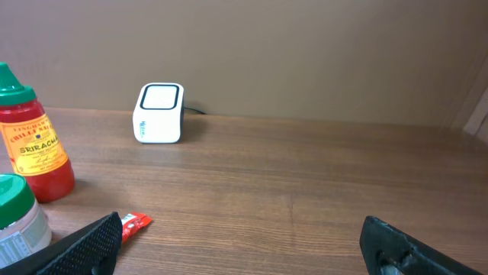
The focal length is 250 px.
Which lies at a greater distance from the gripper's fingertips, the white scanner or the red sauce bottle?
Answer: white scanner
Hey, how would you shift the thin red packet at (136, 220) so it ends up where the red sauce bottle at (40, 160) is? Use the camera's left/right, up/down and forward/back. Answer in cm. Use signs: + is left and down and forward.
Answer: 12.4, -7.5, 0.3
